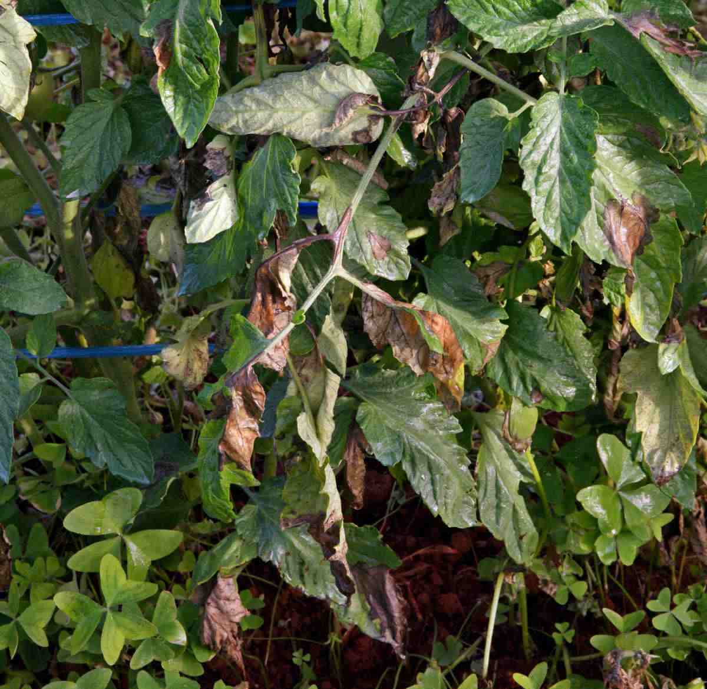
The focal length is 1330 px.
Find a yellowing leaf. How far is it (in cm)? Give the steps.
Location: (660, 411)
Edge pixels: (643, 347), (676, 472)
Apparent size = √((676 - 643)² + (472 - 347)²) = 129 px
Physical size ≈ 6.8 cm
Distance = focal length · physical size / apparent size = 1330 · 6.8 / 129 = 70.1 cm
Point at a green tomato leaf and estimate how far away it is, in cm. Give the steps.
Location: (303, 107)
Edge pixels: (213, 110), (377, 96)
Apparent size = √((377 - 213)² + (110 - 96)²) = 165 px
Physical size ≈ 7.4 cm
Distance = focal length · physical size / apparent size = 1330 · 7.4 / 165 = 59.6 cm
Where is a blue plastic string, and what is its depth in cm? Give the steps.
Location: (165, 207)
Edge pixels: (25, 211), (315, 207)
Apparent size = √((315 - 25)² + (211 - 207)²) = 290 px
Physical size ≈ 17.6 cm
Distance = focal length · physical size / apparent size = 1330 · 17.6 / 290 = 80.7 cm
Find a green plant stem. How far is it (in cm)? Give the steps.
Location: (339, 255)
Edge pixels: (243, 367), (415, 94)
Apparent size = √((415 - 243)² + (367 - 94)²) = 323 px
Physical size ≈ 14.5 cm
Distance = focal length · physical size / apparent size = 1330 · 14.5 / 323 = 59.7 cm
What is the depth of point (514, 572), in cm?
78.4
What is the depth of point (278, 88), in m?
0.60
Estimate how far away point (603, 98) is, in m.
0.60
